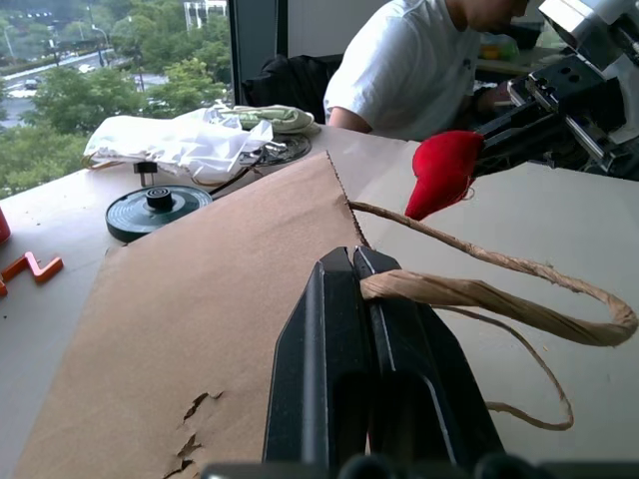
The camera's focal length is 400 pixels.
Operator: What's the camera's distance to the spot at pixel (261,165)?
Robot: 22.6 inches
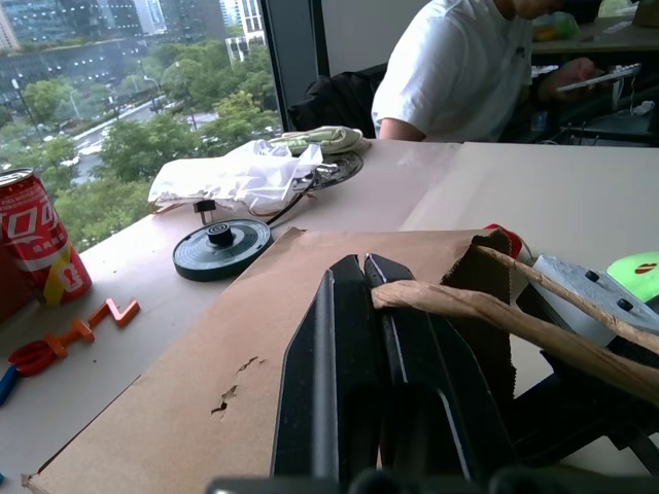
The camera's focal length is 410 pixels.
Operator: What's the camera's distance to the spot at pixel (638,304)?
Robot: 5.9 inches
